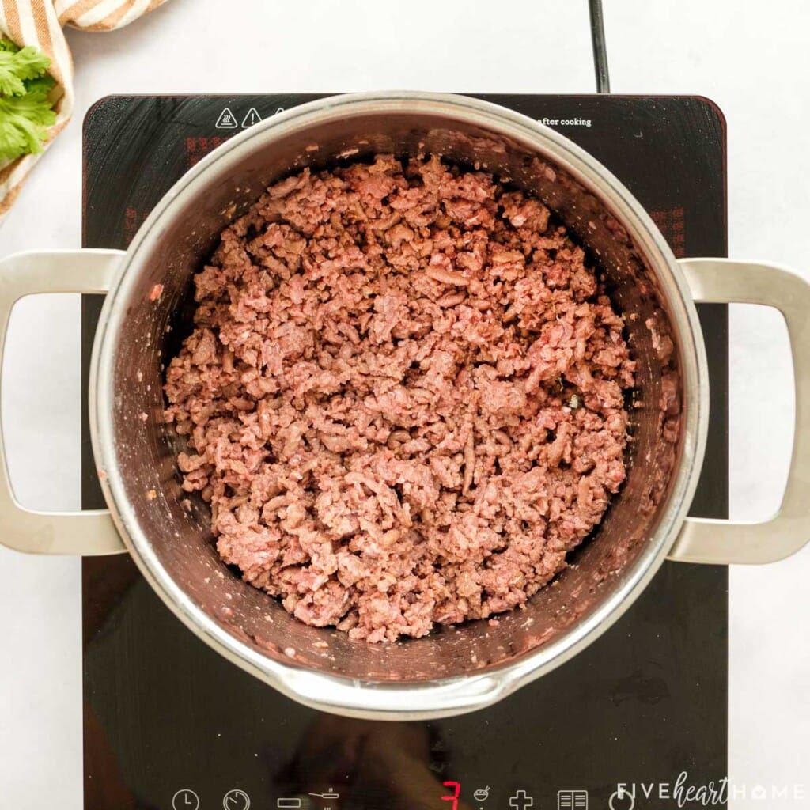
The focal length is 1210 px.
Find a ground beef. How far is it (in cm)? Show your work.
Position in the image: (400, 395)
Opposite edges: (388, 156), (412, 633)
Apparent size = sqrt((412 - 388)^2 + (633 - 156)^2) = 478 px
Real size: about 21.1 cm
Depth = focal length * real size / apparent size = 1210 * 21.1 / 478 = 53.4 cm
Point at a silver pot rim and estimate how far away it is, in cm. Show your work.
Position in the image: (541, 655)
Opposite edges: (346, 713), (478, 101)
Apparent size = sqrt((478 - 346)^2 + (713 - 101)^2) = 626 px
Real size: about 24.4 cm
Depth = focal length * real size / apparent size = 1210 * 24.4 / 626 = 47.2 cm
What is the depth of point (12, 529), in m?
0.476
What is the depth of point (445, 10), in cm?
62.9
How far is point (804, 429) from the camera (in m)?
0.477
